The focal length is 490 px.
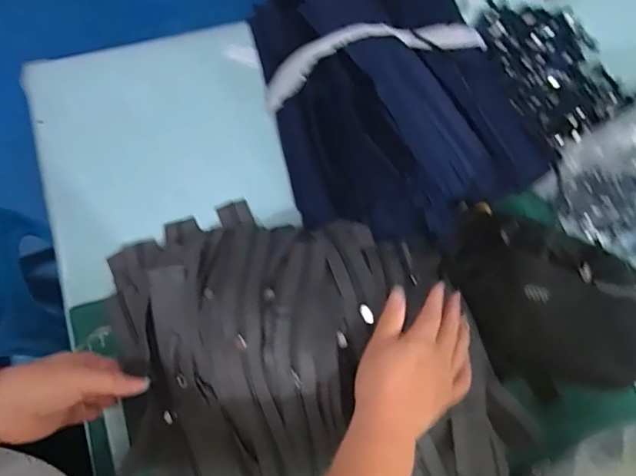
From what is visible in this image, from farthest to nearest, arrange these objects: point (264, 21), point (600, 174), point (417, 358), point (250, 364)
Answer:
point (264, 21)
point (600, 174)
point (250, 364)
point (417, 358)

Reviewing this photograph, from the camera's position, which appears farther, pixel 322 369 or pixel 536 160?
pixel 536 160

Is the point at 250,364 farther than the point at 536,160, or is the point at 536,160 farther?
the point at 536,160

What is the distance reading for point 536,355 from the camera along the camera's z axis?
0.522 m

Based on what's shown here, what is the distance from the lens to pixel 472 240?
543mm

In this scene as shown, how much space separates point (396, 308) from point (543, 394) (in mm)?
278

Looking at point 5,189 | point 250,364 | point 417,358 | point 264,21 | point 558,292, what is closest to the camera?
point 417,358

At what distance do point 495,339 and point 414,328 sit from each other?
0.470ft

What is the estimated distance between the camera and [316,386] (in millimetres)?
431

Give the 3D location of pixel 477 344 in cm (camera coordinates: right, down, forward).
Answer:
(16.6, 11.0, 50.8)

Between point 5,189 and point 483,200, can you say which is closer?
point 483,200

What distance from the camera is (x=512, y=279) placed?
0.519 meters

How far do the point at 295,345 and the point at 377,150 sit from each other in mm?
249

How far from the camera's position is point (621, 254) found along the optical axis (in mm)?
611

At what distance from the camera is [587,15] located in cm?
71.3

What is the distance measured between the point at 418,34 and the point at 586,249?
332 mm

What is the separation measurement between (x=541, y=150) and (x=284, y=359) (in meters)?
0.426

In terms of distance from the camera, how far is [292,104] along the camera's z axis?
61.0 centimetres

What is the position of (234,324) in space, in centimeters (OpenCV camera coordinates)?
(-8.0, 8.2, 46.5)

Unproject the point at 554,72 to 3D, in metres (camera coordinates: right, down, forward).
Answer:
(0.318, -0.223, 0.660)

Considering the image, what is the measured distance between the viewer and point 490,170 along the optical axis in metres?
0.605

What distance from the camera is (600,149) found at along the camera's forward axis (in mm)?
558

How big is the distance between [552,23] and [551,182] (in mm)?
249
